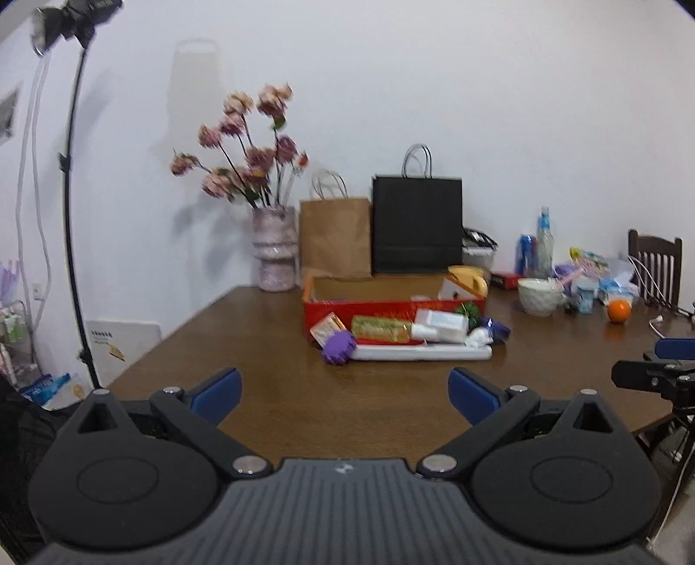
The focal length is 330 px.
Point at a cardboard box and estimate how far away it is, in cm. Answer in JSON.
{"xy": [385, 291], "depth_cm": 77.3}
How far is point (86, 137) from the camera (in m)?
0.889
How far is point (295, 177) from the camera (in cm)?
94.7
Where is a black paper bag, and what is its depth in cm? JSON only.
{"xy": [416, 212], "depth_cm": 86.3}
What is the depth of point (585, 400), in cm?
7.5
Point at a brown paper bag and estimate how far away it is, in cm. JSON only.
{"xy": [334, 226], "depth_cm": 92.4}
